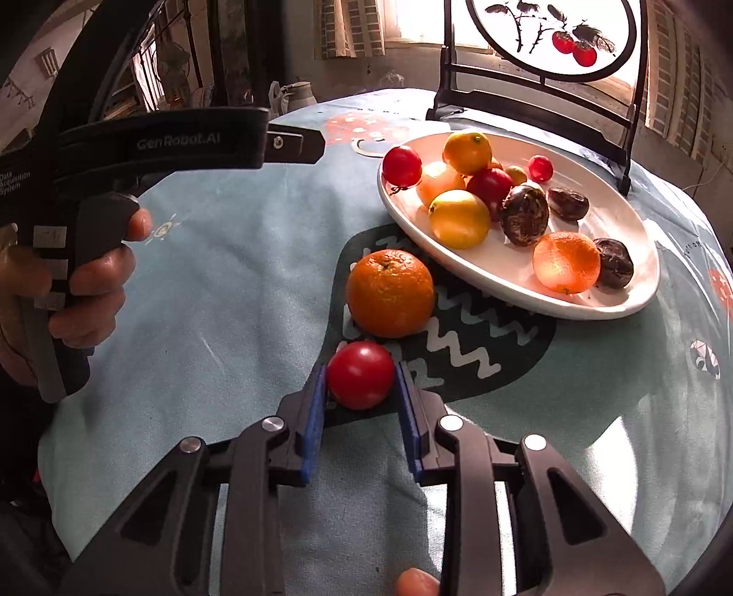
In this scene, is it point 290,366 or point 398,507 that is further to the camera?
point 290,366

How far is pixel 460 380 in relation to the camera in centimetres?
13.3

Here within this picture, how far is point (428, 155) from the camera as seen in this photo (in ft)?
0.827

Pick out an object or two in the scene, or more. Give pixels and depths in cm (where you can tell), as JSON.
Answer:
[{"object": "white oval plate", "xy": [504, 279]}, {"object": "small red fruit", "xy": [361, 375], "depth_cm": 11.3}]

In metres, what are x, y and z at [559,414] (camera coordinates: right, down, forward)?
(0.102, 0.060, 0.111)

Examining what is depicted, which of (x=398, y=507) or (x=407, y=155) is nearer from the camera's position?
(x=398, y=507)

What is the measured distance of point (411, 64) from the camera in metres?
0.863

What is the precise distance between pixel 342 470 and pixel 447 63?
57.4 cm

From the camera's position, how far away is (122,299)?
4.61 inches

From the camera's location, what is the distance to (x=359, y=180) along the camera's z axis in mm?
262

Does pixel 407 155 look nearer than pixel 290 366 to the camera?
No

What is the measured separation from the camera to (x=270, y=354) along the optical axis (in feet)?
0.487

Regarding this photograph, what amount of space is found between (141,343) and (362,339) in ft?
0.525

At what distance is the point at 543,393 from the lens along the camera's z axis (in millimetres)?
120

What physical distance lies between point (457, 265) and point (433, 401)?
7.4cm

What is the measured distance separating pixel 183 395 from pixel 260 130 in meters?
0.143

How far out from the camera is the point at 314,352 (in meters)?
0.148

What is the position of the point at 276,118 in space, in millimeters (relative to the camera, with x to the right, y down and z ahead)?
(-163, -339, 435)
